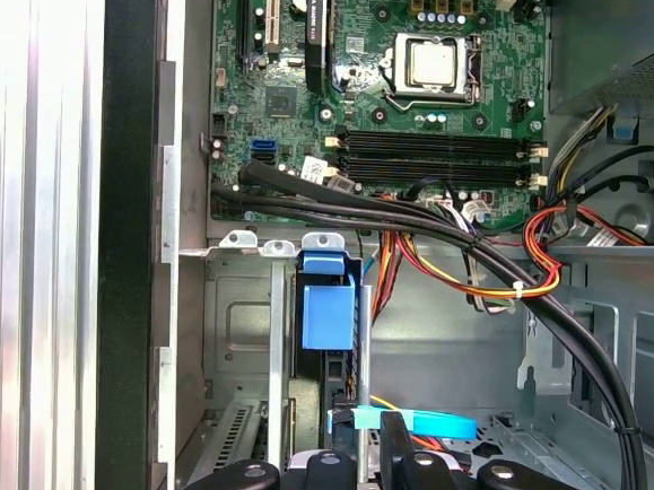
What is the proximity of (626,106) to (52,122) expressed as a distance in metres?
0.420

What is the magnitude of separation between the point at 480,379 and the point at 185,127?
0.918 ft

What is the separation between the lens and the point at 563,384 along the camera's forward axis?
0.938 feet

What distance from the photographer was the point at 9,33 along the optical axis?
332mm

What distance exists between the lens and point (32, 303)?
330 millimetres

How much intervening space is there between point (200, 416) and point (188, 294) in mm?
85

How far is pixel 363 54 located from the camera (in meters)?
0.326

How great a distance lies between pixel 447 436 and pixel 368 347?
0.048 m

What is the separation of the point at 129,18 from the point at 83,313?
239mm

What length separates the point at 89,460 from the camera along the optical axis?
1.087 feet

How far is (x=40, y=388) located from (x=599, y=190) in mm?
448

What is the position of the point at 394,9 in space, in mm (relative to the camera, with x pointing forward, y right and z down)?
(327, 50, -173)

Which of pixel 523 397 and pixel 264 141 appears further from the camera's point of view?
pixel 523 397

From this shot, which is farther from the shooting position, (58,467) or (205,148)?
(58,467)

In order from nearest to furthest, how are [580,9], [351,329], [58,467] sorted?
[351,329], [580,9], [58,467]

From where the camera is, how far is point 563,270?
0.302 metres

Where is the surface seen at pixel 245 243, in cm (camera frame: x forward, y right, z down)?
(18.1, -3.2, -0.1)

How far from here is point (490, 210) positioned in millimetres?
329

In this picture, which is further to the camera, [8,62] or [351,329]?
[8,62]

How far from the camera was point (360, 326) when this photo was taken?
195mm

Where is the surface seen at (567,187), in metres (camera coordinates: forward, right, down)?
(0.317, 0.174, -0.041)

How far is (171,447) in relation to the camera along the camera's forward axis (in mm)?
170

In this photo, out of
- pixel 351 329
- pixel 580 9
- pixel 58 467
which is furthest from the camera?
pixel 58 467
